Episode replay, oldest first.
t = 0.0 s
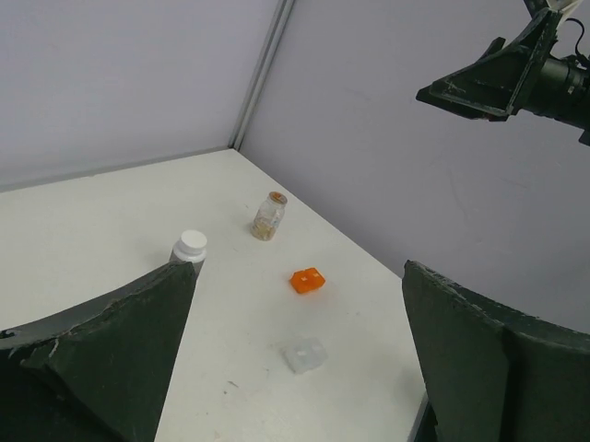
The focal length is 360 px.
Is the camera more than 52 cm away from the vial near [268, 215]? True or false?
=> True.
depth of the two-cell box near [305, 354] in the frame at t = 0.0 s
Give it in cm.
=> That's 56.5 cm.
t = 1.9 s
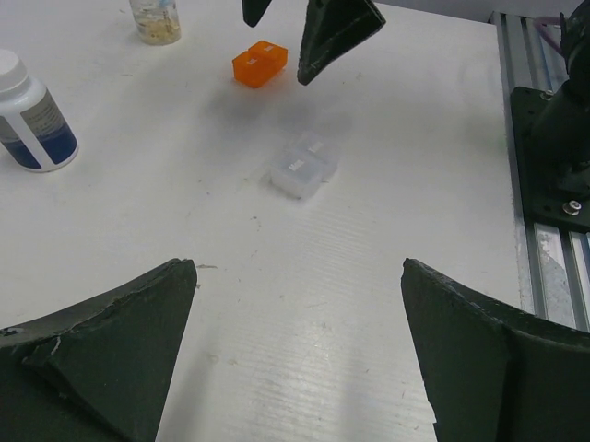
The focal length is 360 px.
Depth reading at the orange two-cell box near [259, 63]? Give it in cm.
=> 39.2 cm from the camera.
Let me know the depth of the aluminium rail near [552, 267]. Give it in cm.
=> Its depth is about 28.9 cm.
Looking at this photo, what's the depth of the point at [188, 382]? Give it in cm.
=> 22.2 cm or so.
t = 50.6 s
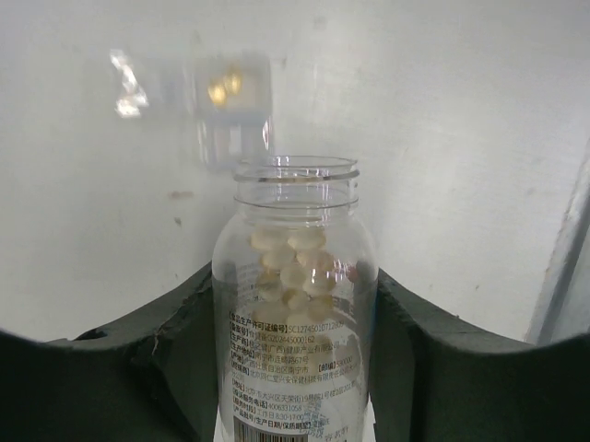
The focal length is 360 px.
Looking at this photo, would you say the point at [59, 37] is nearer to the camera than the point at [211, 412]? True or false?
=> False.
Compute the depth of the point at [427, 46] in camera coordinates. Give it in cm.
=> Roughly 19.6 cm.
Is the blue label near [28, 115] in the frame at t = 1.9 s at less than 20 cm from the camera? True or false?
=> False.
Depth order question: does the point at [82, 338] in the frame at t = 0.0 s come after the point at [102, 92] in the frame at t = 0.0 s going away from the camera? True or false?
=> False.
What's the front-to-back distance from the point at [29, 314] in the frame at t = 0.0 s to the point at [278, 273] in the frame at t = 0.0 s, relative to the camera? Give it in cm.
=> The gap is 23.9 cm.
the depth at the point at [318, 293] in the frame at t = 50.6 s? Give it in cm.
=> Roughly 9.5 cm.
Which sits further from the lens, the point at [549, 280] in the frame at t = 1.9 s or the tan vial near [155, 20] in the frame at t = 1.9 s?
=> My answer is the tan vial near [155, 20] in the frame at t = 1.9 s.
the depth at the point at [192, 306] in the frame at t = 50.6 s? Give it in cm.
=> Somewhere near 9.6 cm.
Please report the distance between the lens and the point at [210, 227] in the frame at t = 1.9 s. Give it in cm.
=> 28.8 cm or so.
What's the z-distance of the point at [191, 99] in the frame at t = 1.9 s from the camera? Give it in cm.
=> Roughly 37.9 cm.
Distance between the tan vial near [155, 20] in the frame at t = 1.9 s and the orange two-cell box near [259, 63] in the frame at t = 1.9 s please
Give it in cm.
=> It comes to 13.8 cm.
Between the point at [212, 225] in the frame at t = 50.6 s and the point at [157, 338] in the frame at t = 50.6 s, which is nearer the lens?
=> The point at [157, 338] in the frame at t = 50.6 s.
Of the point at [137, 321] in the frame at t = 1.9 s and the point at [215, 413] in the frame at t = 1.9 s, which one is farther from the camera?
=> Farther: the point at [215, 413] in the frame at t = 1.9 s
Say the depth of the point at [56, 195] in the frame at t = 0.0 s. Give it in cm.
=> Maybe 60.8 cm.
